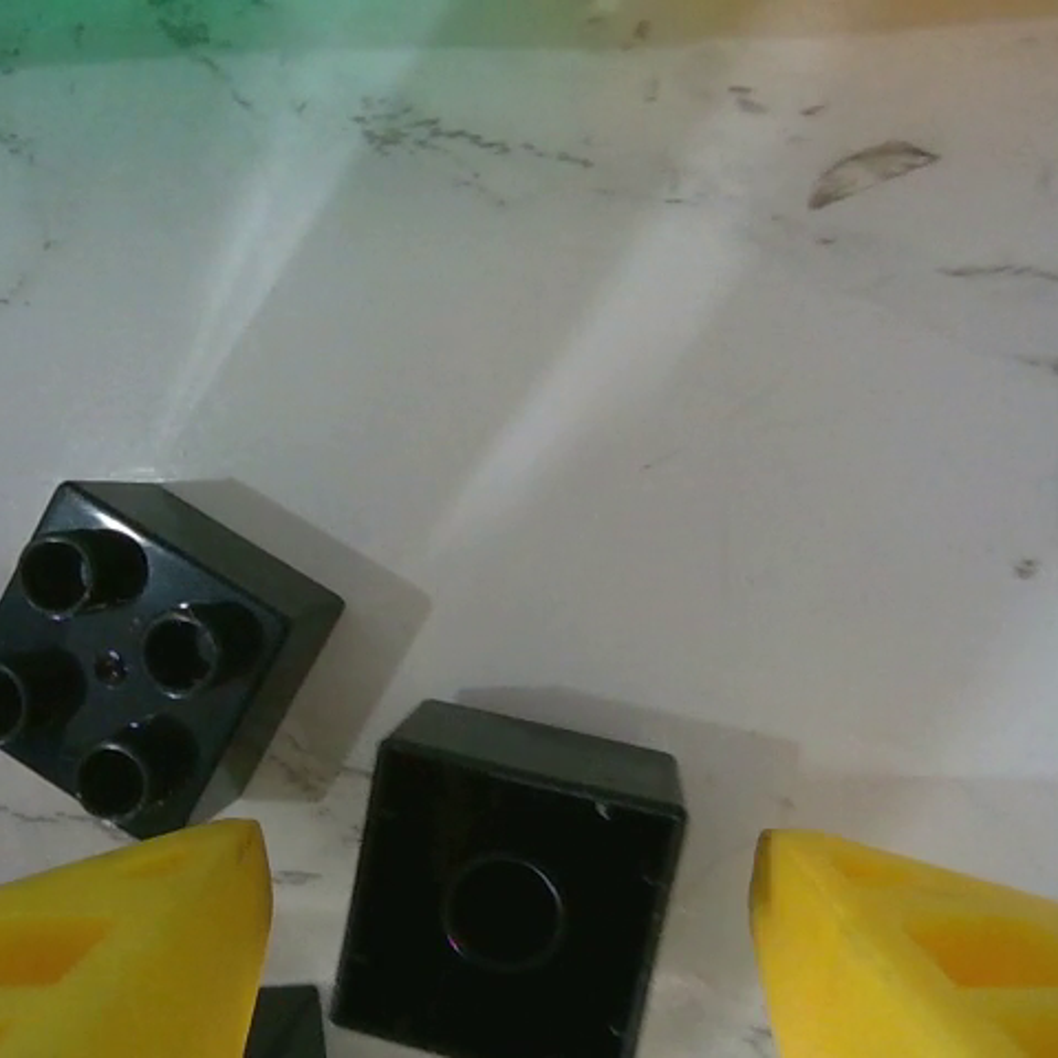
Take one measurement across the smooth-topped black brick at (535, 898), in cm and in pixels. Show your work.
Real span: about 3.2 cm
Edge pixels: (360, 861), (661, 925)
Span in the image = sqrt((661 - 360)^2 + (925 - 861)^2) = 308 px
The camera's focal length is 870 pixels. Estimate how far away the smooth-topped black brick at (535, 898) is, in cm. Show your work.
Distance from the camera = focal length * real span / span in the image = 870 * 3.2 / 308 = 9.0 cm
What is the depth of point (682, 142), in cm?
10.4
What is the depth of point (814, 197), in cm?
10.2
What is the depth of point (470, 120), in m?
0.11
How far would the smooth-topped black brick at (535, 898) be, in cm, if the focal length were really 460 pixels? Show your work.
Distance from the camera = focal length * real span / span in the image = 460 * 3.2 / 308 = 4.8 cm
